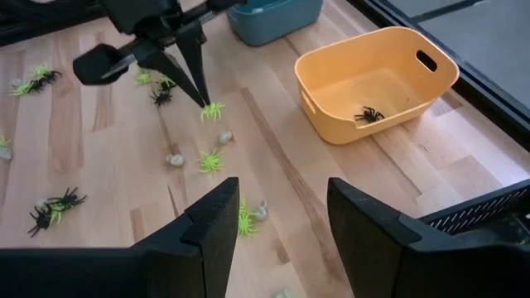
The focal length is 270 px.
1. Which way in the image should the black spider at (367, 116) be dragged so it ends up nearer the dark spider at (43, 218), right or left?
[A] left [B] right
A
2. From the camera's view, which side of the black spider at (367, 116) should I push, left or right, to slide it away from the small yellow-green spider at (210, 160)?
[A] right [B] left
B
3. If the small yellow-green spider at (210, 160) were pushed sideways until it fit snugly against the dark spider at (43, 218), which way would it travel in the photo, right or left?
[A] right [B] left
B
